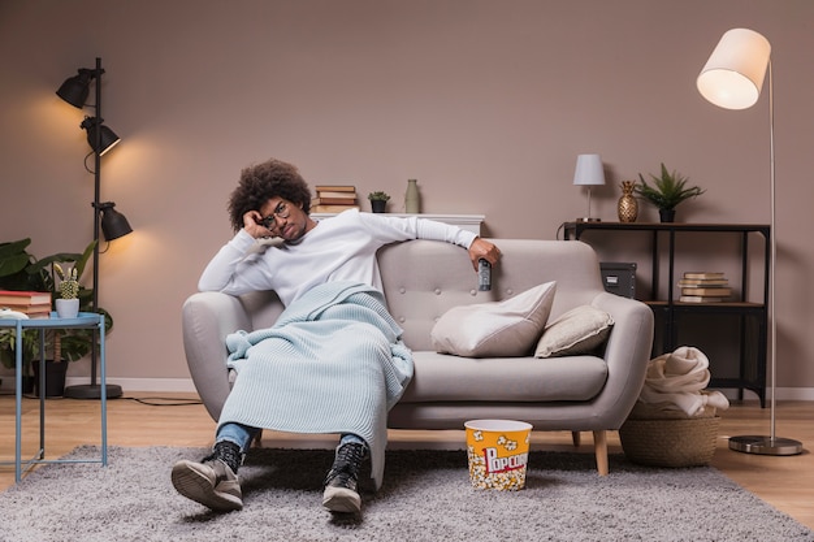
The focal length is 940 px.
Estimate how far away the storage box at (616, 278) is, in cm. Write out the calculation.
Edge pixels: (599, 268), (637, 268)
Physical size ≈ 17.9 cm
Size in pixels = 637 - 599 = 38 px
Depth = focal length · physical size / size in pixels = 940 · 17.9 / 38 = 442.8 cm
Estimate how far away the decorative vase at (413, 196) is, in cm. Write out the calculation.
Edge pixels: (412, 178), (412, 214)
Physical size ≈ 17.6 cm
Size in pixels = 214 - 178 = 36 px
Depth = focal length · physical size / size in pixels = 940 · 17.6 / 36 = 459.6 cm
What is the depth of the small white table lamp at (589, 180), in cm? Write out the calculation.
Edge pixels: (589, 153), (589, 221)
Physical size ≈ 33.3 cm
Size in pixels = 221 - 153 = 68 px
Depth = focal length · physical size / size in pixels = 940 · 33.3 / 68 = 460.3 cm
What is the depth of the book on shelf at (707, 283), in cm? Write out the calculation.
Edge pixels: (678, 282), (728, 282)
Physical size ≈ 24.3 cm
Size in pixels = 728 - 678 = 50 px
Depth = focal length · physical size / size in pixels = 940 · 24.3 / 50 = 456.8 cm
